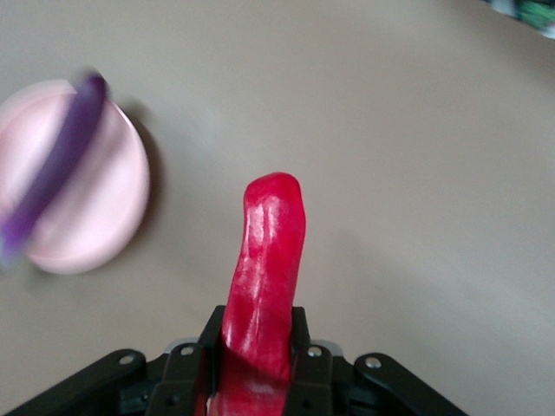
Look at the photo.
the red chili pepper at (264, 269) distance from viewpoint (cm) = 13.1
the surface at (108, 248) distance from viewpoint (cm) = 36.0
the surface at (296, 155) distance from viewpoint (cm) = 35.5
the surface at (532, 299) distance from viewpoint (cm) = 32.3
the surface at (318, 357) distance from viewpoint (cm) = 11.4
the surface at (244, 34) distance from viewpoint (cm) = 36.4
